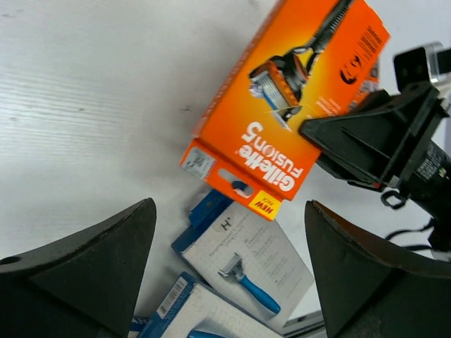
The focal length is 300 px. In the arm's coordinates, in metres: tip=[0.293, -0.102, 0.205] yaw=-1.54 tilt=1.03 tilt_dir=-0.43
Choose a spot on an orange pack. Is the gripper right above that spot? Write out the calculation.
Orange pack: pixel (302, 68)
Going straight down, the gripper lands at: (127, 185)
Gap right in the picture ≈ 0.092 m
Gap up in the picture ≈ 0.097 m
Picture right, in the arm's axes = (cos(yaw), sin(yaw)) = (cos(-1.54), sin(-1.54)) = (0.031, -1.000)
Picture up, in the arm's axes = (-sin(yaw), cos(yaw)) = (1.000, 0.031)
Move = gap right · picture right + gap up · picture up = 0.092 · (0.031, -1.000) + 0.097 · (1.000, 0.031) = (0.100, -0.089) m
New position = tip + move = (0.293, -0.102) + (0.100, -0.089) = (0.393, -0.191) m
Distance to move = √(0.100² + (-0.089)²) = 0.134 m
Lined up (within 0.02 m)? 0.134 ≥ 0.02, so no
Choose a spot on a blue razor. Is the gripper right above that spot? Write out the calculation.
Blue razor: pixel (233, 270)
Going straight down, the gripper lands at: (127, 185)
Gap right in the picture ≈ 0.110 m
Gap up in the picture ≈ -0.097 m
Picture right, in the arm's axes = (cos(yaw), sin(yaw)) = (cos(-1.54), sin(-1.54)) = (0.031, -1.000)
Picture up, in the arm's axes = (-sin(yaw), cos(yaw)) = (1.000, 0.031)
Move = gap right · picture right + gap up · picture up = 0.110 · (0.031, -1.000) + (-0.097) · (1.000, 0.031) = (-0.094, -0.113) m
New position = tip + move = (0.293, -0.102) + (-0.094, -0.113) = (0.199, -0.215) m
Distance to move = √((-0.094)² + (-0.113)²) = 0.147 m
Lined up (within 0.02 m)? 0.147 ≥ 0.02, so no
